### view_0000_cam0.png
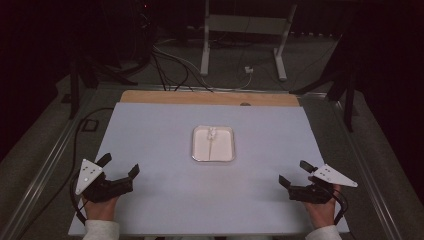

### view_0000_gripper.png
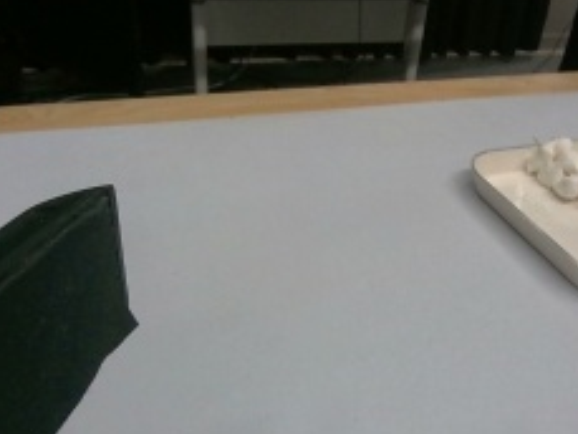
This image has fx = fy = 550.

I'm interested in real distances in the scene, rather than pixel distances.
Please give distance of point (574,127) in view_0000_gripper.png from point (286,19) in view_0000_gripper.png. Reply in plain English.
Just about 151.7 cm.
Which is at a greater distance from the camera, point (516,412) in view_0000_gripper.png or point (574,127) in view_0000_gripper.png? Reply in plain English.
I'd go with point (574,127) in view_0000_gripper.png.
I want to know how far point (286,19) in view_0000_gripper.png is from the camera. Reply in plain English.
Somewhere near 184.1 cm.
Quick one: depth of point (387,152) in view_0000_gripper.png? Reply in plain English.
Depth: 41.7 cm.
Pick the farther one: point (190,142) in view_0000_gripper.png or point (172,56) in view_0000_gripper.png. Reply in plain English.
Looks like point (172,56) in view_0000_gripper.png.
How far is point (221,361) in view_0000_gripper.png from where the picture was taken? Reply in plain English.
Point (221,361) in view_0000_gripper.png sits about 24.8 cm away.
